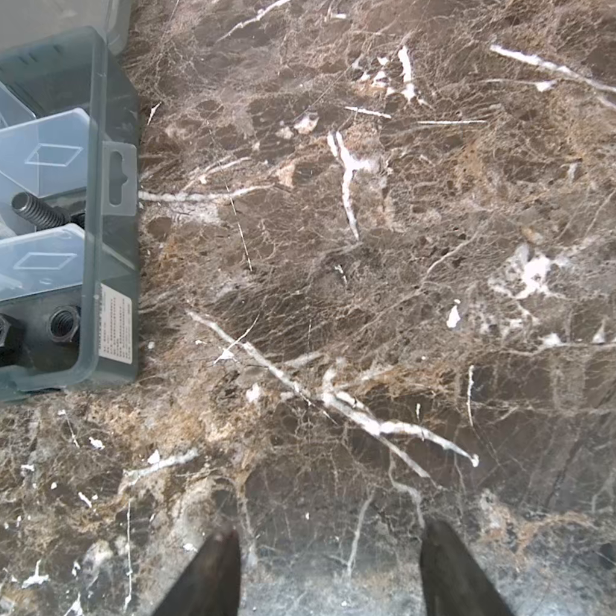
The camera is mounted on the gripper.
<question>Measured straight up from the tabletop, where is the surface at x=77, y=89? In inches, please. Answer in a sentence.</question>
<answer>Its height is 0.7 inches.</answer>
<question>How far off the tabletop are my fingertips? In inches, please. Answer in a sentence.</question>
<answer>The tips are 4.3 inches up.</answer>
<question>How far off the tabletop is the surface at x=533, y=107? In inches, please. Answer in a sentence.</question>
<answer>Its height is 0.0 inches.</answer>
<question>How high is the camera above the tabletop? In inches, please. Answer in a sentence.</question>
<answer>The camera is at 8.4 inches.</answer>
